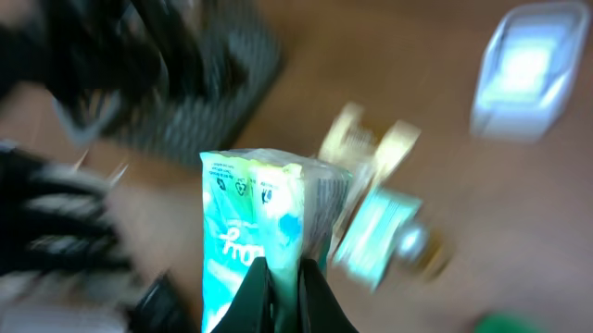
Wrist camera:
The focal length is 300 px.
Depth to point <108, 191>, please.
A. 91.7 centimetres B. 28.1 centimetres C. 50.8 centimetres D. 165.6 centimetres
A
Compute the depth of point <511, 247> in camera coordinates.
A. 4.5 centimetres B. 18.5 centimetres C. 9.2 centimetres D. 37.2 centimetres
D
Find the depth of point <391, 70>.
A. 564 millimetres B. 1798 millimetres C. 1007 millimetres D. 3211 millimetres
A
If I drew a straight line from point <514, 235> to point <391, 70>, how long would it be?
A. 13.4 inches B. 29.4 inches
A
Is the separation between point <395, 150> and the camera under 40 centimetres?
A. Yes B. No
B
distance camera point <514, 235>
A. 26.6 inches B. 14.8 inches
B
